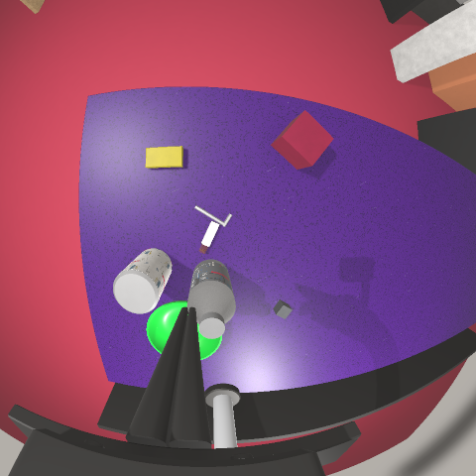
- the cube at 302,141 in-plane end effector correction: 16 cm right, then 14 cm up
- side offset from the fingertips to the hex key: 2 cm right
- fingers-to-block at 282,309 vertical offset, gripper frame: 15 cm down
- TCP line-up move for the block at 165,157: 6 cm left, then 12 cm up
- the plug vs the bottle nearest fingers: the bottle
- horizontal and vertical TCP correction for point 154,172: 8 cm left, then 10 cm up
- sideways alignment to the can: 7 cm left
